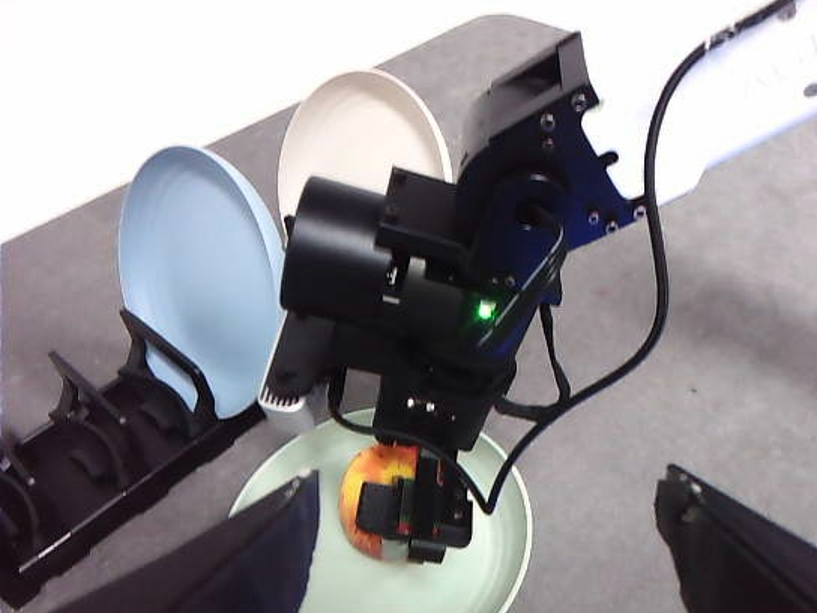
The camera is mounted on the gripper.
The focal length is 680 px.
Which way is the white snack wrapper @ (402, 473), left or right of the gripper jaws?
Not in frame.

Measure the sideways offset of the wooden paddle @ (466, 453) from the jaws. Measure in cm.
Can't see any wooden paddle.

